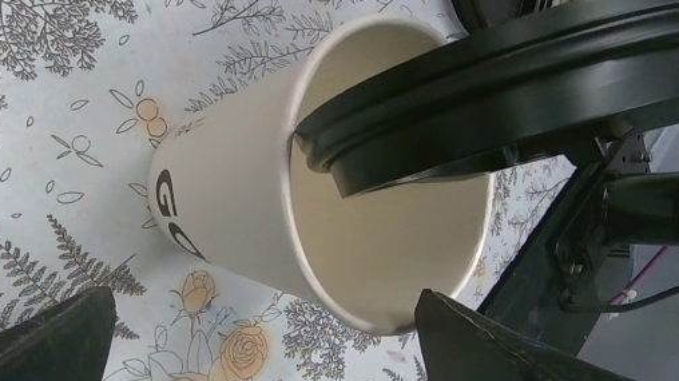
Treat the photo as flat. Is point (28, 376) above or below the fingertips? below
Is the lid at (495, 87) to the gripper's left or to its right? right
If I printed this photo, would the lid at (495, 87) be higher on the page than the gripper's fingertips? yes
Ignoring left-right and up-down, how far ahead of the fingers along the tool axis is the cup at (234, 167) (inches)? 0.9
